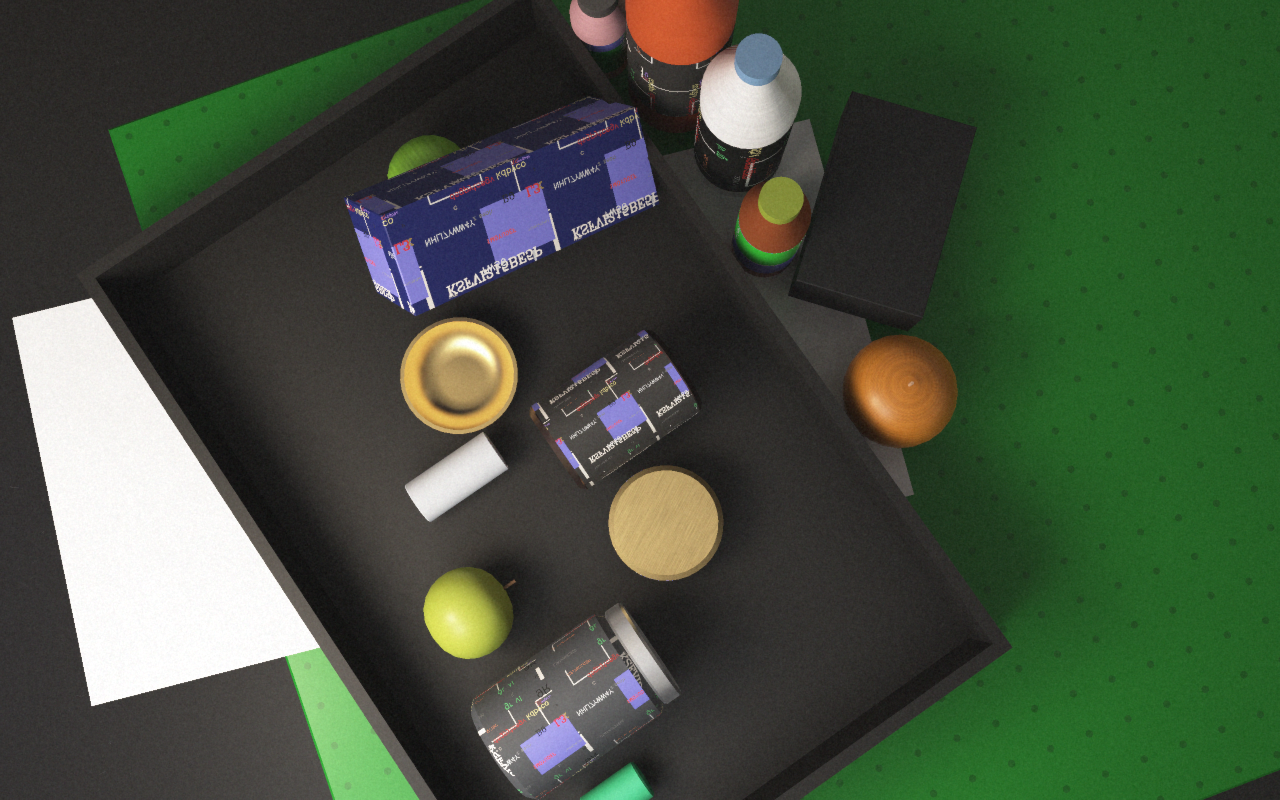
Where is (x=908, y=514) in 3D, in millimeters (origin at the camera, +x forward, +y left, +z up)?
(978, -190, -81)

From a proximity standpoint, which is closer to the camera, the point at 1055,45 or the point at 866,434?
the point at 866,434

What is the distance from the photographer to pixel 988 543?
1.052 m

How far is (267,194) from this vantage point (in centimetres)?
105.7

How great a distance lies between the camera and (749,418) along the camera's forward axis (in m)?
1.058

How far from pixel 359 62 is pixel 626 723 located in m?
0.556

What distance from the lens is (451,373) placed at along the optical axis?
3.475 feet

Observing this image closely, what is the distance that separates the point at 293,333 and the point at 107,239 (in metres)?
0.790

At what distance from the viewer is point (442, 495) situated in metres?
1.020

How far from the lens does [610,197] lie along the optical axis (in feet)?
3.287

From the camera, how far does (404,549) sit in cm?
104.8

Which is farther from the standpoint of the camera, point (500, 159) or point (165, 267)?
point (165, 267)

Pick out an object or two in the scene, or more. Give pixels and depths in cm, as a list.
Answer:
- can (616,408): 98.5 cm
- cylinder (456,477): 102.0 cm

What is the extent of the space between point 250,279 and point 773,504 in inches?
17.35

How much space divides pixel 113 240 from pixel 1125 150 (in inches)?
48.29

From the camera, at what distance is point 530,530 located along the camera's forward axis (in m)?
1.049

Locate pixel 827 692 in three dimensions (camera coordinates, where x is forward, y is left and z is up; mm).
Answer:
(1034, -141, -219)

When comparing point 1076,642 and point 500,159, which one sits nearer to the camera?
point 500,159
